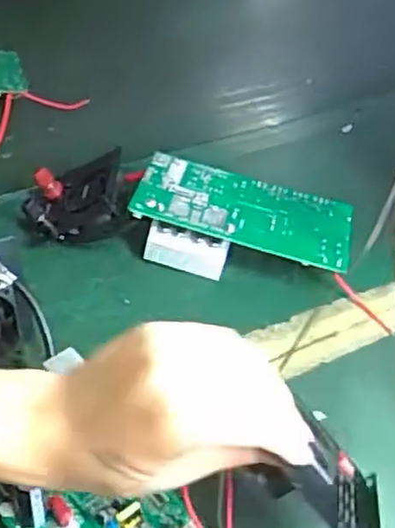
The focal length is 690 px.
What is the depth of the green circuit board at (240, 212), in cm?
61.4
